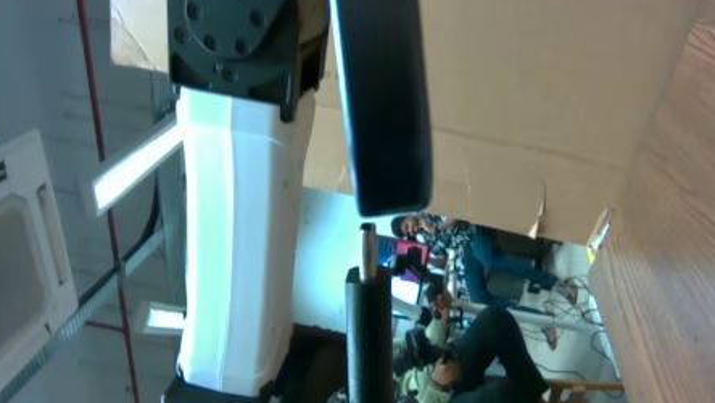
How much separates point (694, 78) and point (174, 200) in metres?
3.790

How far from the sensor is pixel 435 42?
75.5 cm

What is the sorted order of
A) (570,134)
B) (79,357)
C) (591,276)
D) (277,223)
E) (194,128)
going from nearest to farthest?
1. (194,128)
2. (277,223)
3. (570,134)
4. (591,276)
5. (79,357)

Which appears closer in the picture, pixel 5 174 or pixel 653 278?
pixel 653 278

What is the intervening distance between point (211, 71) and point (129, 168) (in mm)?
3117

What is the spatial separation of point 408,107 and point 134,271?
4467 millimetres

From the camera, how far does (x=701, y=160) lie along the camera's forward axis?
22.66 inches

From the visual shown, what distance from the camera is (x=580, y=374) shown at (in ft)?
9.599

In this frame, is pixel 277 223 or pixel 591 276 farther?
pixel 591 276

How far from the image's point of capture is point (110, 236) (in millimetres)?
3919

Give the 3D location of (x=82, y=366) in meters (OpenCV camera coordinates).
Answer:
(-2.045, 1.236, 3.942)

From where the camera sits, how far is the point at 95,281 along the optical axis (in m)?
3.887

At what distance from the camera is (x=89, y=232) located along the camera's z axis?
12.577 feet

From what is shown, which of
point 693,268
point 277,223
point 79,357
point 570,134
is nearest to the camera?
point 277,223

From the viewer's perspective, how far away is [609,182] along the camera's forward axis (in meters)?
0.791

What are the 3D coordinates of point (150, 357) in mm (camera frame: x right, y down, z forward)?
(-1776, 1343, 4529)

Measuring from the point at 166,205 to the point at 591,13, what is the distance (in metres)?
3.750

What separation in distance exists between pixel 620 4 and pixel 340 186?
495 mm

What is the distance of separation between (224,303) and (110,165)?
3020 millimetres

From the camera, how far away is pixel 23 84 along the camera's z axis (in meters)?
3.156

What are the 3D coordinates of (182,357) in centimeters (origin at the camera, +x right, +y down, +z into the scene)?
(-10.4, 9.3, 31.3)

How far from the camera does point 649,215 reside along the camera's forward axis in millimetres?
671

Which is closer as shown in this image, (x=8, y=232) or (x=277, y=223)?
(x=277, y=223)
